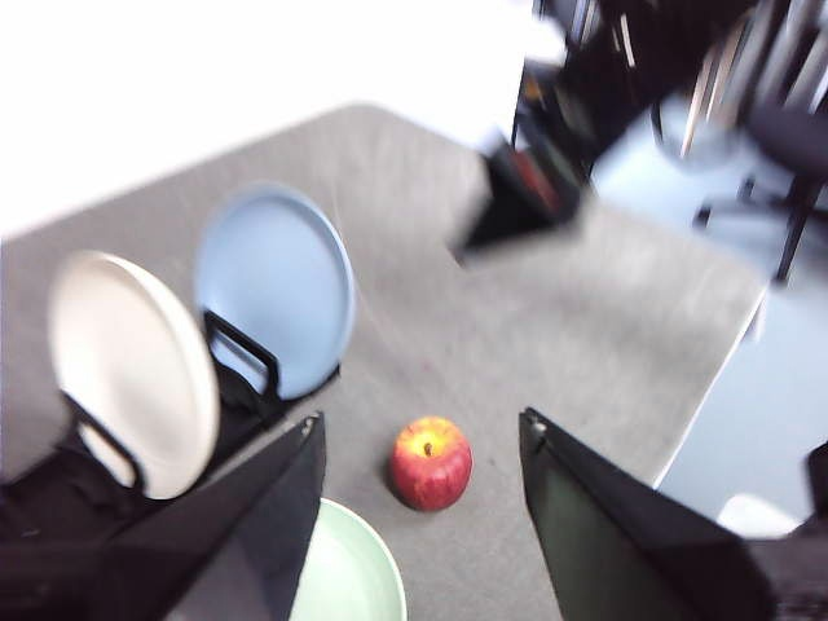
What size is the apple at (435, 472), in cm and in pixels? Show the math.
Real size ≈ 7.8 cm
Edge pixels: (411, 423), (450, 503)
Apparent size = sqrt((450 - 411)^2 + (503 - 423)^2) = 89 px
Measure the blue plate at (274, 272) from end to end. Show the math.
Real size ≈ 18.6 cm
Edge pixels: (221, 215), (343, 352)
Apparent size = sqrt((343 - 221)^2 + (352 - 215)^2) = 183 px
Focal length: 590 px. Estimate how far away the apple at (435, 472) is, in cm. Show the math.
Distance = focal length * real size / apparent size = 590 * 7.8 / 89 = 51.7 cm
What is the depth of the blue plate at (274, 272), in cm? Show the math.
Distance = focal length * real size / apparent size = 590 * 18.6 / 183 = 60.0 cm
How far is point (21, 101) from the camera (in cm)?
68.1
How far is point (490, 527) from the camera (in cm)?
52.2
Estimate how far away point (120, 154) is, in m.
0.815
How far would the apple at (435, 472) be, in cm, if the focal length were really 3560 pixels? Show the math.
Distance = focal length * real size / apparent size = 3560 * 7.8 / 89 = 312.0 cm
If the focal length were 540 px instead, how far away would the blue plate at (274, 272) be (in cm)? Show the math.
Distance = focal length * real size / apparent size = 540 * 18.6 / 183 = 54.9 cm
